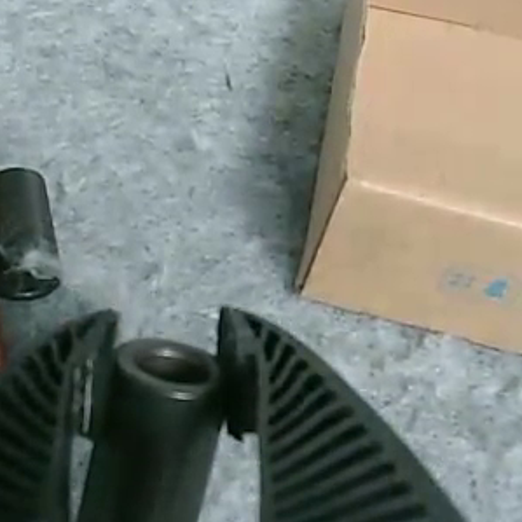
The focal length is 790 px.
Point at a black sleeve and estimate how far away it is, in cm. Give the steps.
Pixel: (152, 447)
Endpoints: (91, 458), (206, 486)
Apparent span = √((206 − 91)² + (486 − 458)²) = 118 px
Real span ≈ 1.9 cm
Depth = focal length × real span ÷ apparent span = 790 × 1.9 ÷ 118 = 12.7 cm
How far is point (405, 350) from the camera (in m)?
0.224
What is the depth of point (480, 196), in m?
0.264
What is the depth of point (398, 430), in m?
0.208
